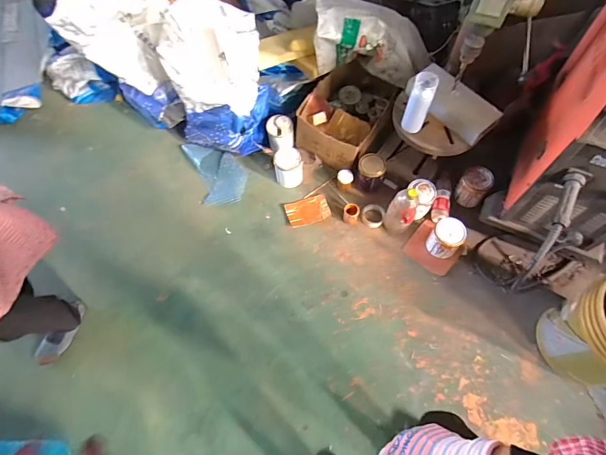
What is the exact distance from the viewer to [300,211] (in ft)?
4.702

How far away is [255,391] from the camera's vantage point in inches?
46.63

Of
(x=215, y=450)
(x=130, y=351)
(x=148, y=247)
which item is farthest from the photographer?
(x=148, y=247)

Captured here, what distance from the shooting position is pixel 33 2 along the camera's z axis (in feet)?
5.717

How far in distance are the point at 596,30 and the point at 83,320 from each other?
5.948ft

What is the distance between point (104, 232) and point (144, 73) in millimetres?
613

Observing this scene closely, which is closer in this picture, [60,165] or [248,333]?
[248,333]

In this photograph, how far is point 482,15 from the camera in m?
0.842

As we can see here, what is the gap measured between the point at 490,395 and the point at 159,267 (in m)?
1.188

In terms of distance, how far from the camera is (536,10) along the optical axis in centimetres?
84.2

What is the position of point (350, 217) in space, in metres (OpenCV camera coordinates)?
(0.175, -0.039, 1.367)

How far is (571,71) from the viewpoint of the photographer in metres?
1.128

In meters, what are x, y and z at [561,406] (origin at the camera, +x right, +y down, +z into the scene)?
(0.791, 0.549, 1.129)

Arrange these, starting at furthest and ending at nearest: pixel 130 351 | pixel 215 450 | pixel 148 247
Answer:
pixel 148 247 > pixel 130 351 > pixel 215 450

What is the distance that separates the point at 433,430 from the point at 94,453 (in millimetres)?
353

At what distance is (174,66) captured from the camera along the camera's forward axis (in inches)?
49.08

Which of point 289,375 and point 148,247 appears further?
point 148,247

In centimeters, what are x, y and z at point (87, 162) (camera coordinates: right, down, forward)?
(-87.1, -26.2, 149.2)

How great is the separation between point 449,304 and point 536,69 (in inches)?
31.59

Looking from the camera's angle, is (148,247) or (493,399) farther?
(148,247)

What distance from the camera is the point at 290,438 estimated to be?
1127mm

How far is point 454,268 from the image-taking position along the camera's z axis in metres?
1.324

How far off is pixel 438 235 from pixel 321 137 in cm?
55.5
